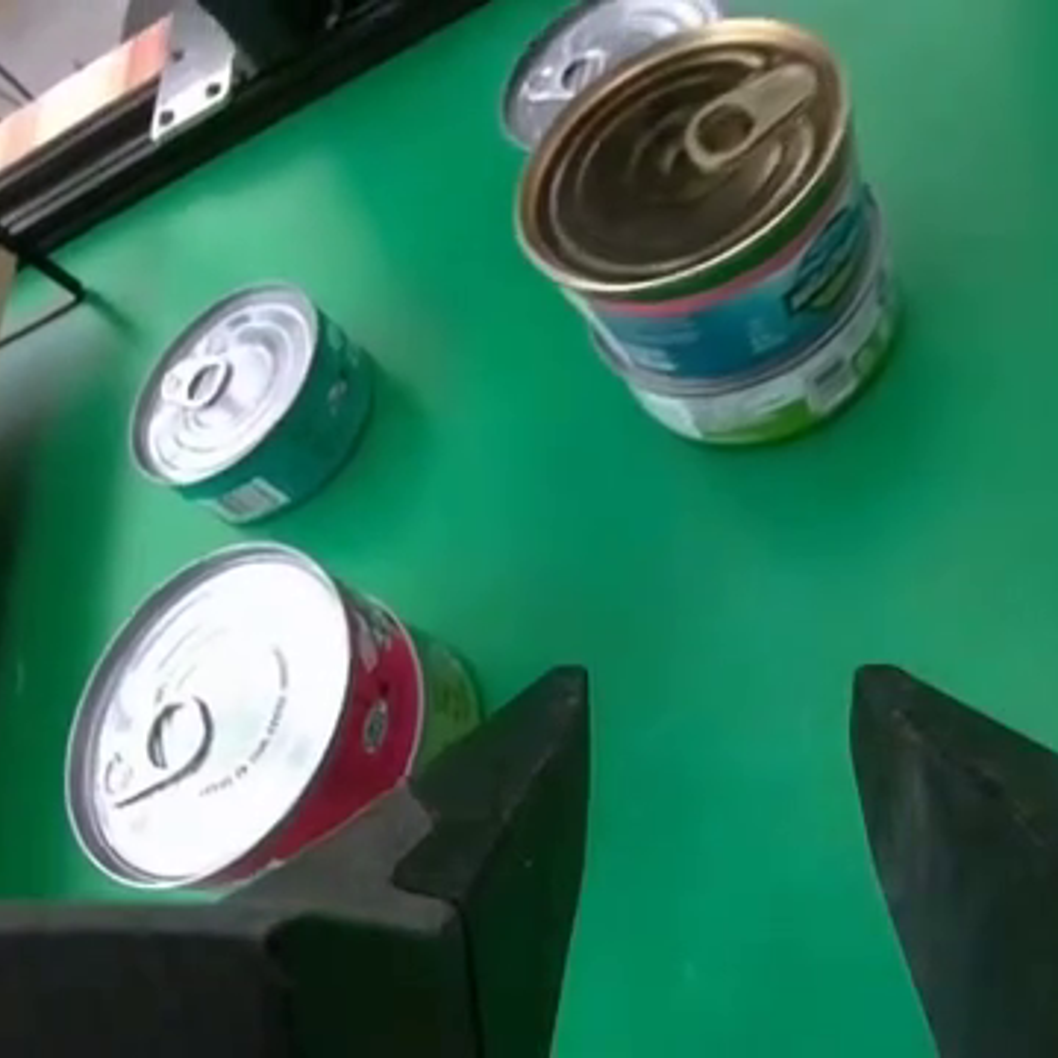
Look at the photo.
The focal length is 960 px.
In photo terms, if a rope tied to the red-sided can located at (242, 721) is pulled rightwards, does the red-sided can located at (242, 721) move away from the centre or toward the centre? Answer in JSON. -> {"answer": "toward the centre"}
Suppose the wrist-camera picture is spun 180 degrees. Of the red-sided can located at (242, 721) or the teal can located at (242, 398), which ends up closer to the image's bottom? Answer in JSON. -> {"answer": "the teal can"}
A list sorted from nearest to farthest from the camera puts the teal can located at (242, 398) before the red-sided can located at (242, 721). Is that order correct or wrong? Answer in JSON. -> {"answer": "wrong"}
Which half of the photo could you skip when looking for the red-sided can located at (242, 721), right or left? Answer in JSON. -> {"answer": "right"}
